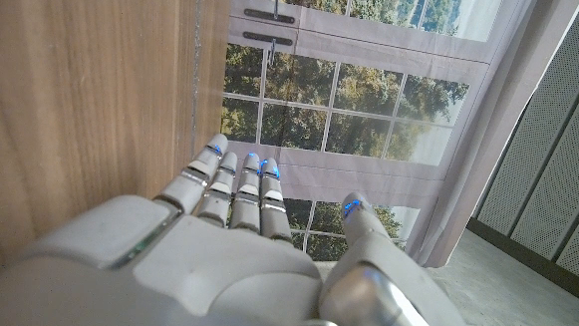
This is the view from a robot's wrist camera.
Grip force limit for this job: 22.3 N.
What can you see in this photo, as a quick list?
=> Robot hand, wooden surface, window panes with trees, dotted grey panels, grey floor.
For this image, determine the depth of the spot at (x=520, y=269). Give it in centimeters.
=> About 107.0 cm
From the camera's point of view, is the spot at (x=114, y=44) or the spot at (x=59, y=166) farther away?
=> The spot at (x=114, y=44)
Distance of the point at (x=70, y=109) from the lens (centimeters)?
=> About 12.5 cm
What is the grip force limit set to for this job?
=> The grip force limit is set to 22.3 N.
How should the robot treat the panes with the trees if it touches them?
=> Touch lightly, without pushing or scratching.
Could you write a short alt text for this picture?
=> A grey robot hand reaches out beside a wooden surface, with window panes and trees in view.
